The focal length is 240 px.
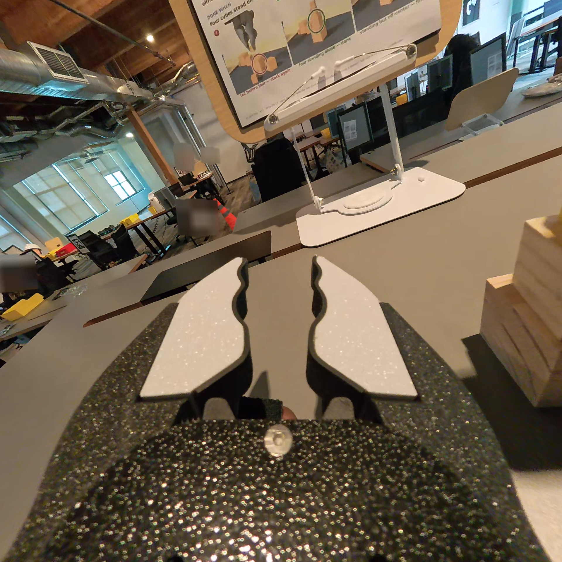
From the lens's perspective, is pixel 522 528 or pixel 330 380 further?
pixel 330 380

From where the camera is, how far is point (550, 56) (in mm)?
3759

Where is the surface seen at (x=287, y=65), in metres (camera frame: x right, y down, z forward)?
(0.009, -0.294, 0.322)

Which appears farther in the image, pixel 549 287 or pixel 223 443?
pixel 549 287

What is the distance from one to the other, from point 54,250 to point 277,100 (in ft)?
19.708

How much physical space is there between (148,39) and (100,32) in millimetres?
776

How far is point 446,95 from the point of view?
8.868ft

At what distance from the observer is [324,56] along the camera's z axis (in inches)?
12.44

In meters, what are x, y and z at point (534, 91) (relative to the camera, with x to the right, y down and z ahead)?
(1.692, -1.267, 1.573)

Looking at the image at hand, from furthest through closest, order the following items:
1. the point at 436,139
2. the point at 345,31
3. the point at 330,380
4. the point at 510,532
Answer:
the point at 436,139 → the point at 345,31 → the point at 330,380 → the point at 510,532

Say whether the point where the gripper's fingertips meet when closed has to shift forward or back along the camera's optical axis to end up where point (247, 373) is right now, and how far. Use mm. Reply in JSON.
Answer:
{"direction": "back", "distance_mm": 68}

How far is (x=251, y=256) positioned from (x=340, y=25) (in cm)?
32.5

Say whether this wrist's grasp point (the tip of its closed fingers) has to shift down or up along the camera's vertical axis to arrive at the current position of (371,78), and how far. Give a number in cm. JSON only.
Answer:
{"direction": "up", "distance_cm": 25.7}

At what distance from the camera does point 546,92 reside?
151.6 centimetres

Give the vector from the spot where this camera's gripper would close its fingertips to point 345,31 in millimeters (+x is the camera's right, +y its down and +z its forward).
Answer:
(84, -312, 160)

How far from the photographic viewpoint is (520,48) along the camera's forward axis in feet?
13.419

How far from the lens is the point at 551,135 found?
32.9 cm

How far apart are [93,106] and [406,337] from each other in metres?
6.938

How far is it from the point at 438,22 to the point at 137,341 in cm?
47.2

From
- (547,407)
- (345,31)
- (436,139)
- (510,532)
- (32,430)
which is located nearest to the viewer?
(510,532)

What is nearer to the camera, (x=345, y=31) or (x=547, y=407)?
(x=547, y=407)

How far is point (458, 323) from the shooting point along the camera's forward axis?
0.174 m

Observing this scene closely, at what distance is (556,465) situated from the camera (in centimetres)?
10.7

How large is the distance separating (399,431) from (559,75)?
2.715 metres

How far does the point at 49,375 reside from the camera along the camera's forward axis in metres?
0.338

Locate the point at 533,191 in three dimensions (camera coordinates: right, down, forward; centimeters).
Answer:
(27.1, -9.6, 25.3)

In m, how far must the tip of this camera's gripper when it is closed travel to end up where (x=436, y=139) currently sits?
2.113
